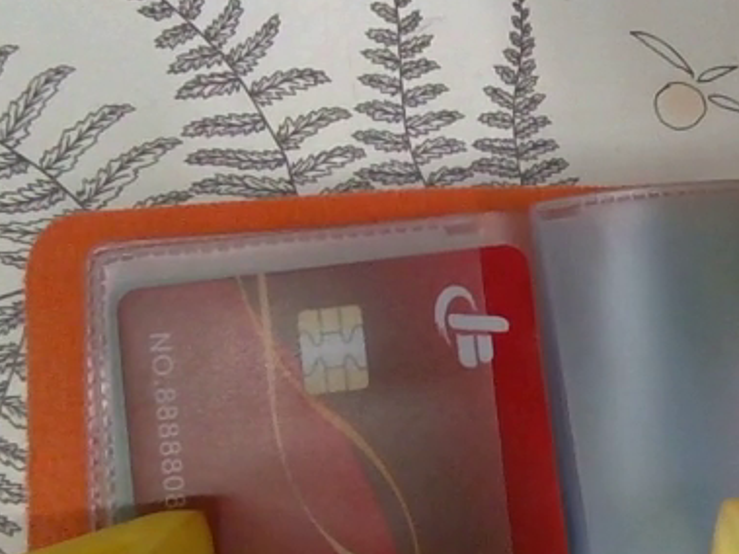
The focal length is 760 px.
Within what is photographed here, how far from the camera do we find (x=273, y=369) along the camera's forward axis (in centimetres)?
10.2

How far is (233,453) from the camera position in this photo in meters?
0.100

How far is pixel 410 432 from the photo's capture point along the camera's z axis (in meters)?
0.099

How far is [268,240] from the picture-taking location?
0.106 metres

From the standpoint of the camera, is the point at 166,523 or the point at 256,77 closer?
the point at 166,523

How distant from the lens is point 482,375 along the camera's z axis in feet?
0.326

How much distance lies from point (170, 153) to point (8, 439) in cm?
4.4

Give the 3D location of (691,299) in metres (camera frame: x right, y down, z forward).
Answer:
(0.044, 0.003, 0.099)

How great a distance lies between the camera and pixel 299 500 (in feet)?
0.326

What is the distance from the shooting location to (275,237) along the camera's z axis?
0.107 meters

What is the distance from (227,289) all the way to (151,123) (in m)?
0.027

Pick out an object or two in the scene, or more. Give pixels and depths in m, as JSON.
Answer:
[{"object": "red credit card", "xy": [346, 459], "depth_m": 0.100}, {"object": "orange card holder", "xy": [63, 381], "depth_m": 0.105}]

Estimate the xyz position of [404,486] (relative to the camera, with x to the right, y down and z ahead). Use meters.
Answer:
(0.005, 0.027, 0.099)

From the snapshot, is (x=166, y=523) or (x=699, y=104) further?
(x=699, y=104)

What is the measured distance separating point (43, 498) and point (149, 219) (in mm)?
39

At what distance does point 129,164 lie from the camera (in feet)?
0.363

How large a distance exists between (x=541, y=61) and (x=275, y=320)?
0.184 ft
